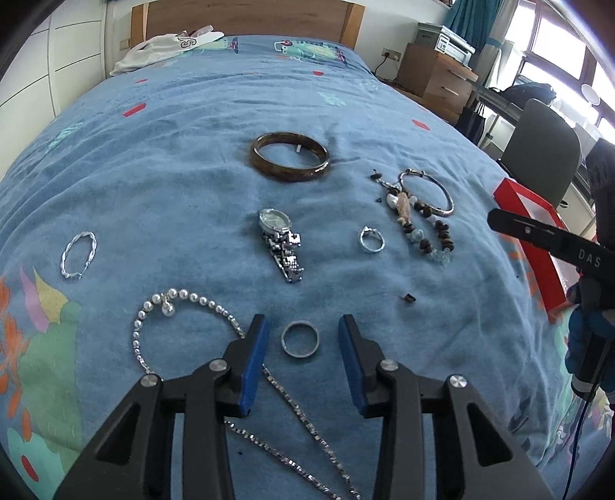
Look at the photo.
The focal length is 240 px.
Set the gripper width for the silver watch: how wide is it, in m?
Looks like 0.022 meters.
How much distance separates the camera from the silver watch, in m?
0.150 meters or so.
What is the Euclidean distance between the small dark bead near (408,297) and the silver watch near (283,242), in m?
They're about 0.088 meters apart.
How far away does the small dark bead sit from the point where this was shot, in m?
Close to 0.139 meters.
